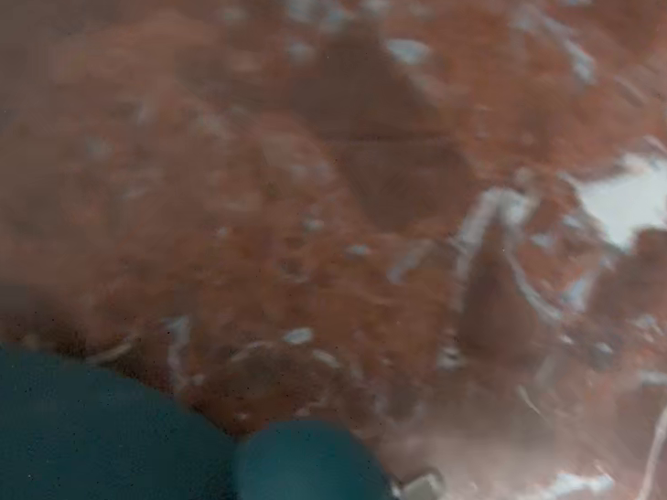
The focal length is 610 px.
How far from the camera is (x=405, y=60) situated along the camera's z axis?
0.109 m

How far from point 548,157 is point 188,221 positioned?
0.204 feet

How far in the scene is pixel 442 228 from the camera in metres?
0.112

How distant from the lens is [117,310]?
11.9cm

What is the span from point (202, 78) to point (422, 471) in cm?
7.4

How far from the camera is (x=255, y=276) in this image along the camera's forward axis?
0.382ft

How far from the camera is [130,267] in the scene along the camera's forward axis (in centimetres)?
11.8

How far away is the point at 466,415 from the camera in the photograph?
0.116 meters

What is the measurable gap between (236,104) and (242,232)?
19 millimetres

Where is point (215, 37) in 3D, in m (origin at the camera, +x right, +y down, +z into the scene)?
(-0.016, -0.030, 0.112)

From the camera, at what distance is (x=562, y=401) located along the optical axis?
0.114 m

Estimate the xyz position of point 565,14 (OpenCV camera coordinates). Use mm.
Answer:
(40, -38, 106)

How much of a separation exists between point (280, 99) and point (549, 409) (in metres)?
0.071

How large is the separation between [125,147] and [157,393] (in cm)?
3.9

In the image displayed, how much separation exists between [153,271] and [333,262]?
2.9 cm

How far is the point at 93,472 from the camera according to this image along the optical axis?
0.084m

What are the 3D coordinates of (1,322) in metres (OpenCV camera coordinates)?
(-0.051, 0.013, 0.121)

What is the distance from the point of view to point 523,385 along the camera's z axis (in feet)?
0.375
